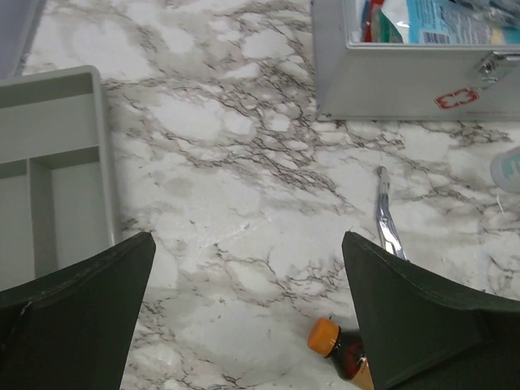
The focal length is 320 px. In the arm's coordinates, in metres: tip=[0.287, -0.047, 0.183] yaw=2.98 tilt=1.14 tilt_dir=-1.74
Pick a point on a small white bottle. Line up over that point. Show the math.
Small white bottle: pixel (504, 168)
Where the gripper would land: (251, 263)
Error right in the picture ~ 0.257 m
Error up in the picture ~ 0.091 m
Picture right, in the arm's axes = (cos(yaw), sin(yaw)) = (cos(2.98), sin(2.98)) = (-0.987, 0.161)
Picture up, in the arm's axes = (-sin(yaw), cos(yaw)) = (-0.161, -0.987)
Move = error right * picture right + error up * picture up = 0.257 * (-0.987, 0.161) + 0.091 * (-0.161, -0.987) = (-0.268, -0.048) m
Goal = tip + move = (0.287, -0.047) + (-0.268, -0.048) = (0.019, -0.095) m
Length of the move = sqrt((-0.268)**2 + (-0.048)**2) = 0.272 m
Lined up before moving (within 0.02 m)? 0.272 >= 0.02, so no
